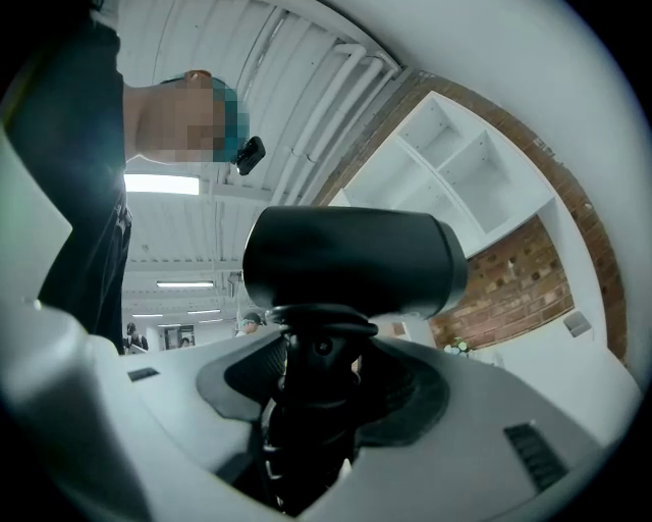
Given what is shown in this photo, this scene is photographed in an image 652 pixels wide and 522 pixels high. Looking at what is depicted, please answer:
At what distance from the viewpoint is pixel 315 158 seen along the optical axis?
49.14 inches

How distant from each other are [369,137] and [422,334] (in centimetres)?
146.3

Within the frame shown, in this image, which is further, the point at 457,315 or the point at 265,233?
the point at 457,315

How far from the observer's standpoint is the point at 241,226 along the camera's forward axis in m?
2.233

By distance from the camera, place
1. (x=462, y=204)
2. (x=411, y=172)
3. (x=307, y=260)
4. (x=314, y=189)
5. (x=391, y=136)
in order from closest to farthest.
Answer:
(x=307, y=260) < (x=462, y=204) < (x=391, y=136) < (x=411, y=172) < (x=314, y=189)

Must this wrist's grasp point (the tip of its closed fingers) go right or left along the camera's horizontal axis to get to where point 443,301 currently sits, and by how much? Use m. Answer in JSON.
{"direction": "right", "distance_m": 0.077}

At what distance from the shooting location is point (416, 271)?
75mm

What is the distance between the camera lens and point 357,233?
0.079m

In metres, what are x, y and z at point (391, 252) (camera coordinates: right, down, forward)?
(0.034, -0.003, 0.076)

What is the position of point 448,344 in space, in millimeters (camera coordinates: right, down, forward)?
(672, 477, 642)

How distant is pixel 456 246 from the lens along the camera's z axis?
3.16 inches

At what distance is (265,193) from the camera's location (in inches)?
70.50

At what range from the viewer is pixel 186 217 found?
1671mm

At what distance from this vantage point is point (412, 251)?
7.6cm

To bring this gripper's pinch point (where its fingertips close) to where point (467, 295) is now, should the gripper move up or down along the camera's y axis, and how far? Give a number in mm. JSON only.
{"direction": "down", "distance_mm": 139}

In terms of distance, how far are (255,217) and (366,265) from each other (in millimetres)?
2440

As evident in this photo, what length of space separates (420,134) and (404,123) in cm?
12.2

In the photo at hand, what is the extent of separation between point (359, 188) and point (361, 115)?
80.2cm

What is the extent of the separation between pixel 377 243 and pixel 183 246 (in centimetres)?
317.4

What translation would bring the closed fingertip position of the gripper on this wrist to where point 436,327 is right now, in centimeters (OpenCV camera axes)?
(63.0, 34.6, 60.5)

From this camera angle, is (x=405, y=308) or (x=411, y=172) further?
(x=411, y=172)

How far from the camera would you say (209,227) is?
6.554 ft

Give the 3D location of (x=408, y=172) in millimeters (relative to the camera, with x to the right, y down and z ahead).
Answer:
(487, -501, 782)

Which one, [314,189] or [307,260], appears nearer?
[307,260]

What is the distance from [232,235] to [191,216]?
729 millimetres

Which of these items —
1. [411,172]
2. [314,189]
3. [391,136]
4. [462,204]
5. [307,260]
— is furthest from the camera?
[314,189]

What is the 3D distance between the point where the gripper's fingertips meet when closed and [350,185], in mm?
902
